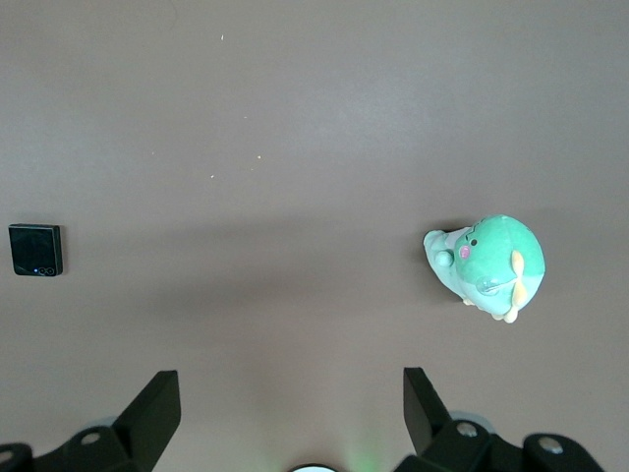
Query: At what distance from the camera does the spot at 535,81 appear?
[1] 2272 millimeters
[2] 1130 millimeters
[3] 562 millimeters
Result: 3
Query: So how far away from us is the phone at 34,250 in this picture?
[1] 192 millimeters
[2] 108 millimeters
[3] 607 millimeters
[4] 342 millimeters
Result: 3
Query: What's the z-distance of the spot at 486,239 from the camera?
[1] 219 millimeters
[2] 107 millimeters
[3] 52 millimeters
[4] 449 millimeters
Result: 4
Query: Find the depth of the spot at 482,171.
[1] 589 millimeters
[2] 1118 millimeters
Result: 1
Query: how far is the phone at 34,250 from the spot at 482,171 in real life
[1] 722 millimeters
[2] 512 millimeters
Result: 1
